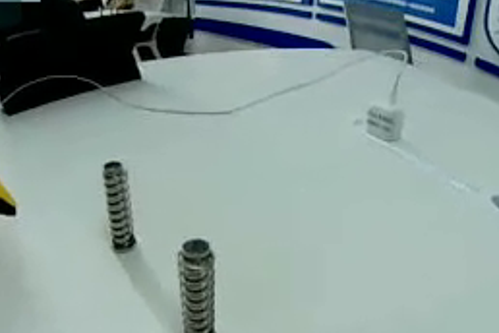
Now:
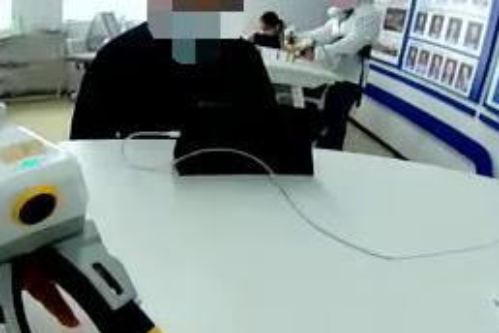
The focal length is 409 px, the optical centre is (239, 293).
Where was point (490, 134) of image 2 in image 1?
[329, 29]
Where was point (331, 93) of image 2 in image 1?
[161, 31]
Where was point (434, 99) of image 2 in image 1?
[266, 13]
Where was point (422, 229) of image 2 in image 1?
[261, 89]
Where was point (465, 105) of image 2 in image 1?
[299, 10]
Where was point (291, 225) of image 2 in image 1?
[122, 115]
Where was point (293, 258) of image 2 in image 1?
[127, 135]
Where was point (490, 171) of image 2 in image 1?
hidden
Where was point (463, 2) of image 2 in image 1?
out of view
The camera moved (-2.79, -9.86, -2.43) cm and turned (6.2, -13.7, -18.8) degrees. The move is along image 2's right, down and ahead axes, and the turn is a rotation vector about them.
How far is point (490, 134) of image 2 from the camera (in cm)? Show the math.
Same point in image 1: (329, 29)
Lens distortion: too large to triangulate
Depth by eye ≈ 221.1 cm
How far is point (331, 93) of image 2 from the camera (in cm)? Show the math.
Same point in image 1: (161, 31)
Lens distortion: too large to triangulate
Depth by eye ≈ 207.5 cm
